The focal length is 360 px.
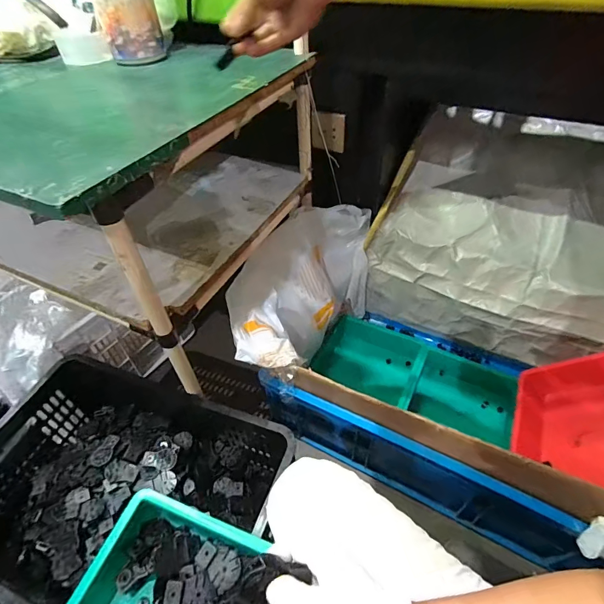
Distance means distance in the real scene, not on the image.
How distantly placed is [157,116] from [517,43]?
1.040 metres

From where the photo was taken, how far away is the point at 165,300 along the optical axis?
59.9 cm

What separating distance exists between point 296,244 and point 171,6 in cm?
53.1

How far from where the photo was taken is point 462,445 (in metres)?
0.630

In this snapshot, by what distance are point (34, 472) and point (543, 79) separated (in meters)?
1.600

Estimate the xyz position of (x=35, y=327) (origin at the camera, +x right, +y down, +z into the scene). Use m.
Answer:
(-0.593, 0.057, 0.811)

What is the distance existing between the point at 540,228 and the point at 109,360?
111.7 centimetres

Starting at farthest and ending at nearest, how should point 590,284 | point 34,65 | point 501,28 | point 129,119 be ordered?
point 501,28 > point 590,284 > point 34,65 > point 129,119

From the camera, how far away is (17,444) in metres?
0.725

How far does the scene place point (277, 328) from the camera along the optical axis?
0.799 meters

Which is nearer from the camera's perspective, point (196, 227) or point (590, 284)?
point (196, 227)

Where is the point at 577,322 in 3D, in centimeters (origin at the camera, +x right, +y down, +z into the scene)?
(62.3, 4.5, 82.4)

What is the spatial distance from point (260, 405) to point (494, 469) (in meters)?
0.581

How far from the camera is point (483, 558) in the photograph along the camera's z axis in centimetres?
72.1

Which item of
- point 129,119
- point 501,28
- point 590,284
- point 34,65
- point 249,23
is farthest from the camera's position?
point 501,28

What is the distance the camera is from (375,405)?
0.687 metres

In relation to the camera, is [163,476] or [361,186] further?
[361,186]

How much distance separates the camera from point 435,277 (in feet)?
3.151

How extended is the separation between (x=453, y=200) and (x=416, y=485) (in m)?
0.697

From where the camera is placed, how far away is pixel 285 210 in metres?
0.801

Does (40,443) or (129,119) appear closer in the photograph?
(129,119)

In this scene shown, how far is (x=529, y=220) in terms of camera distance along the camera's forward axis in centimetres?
89.5

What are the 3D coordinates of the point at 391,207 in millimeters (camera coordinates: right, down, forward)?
(241, -254, 982)
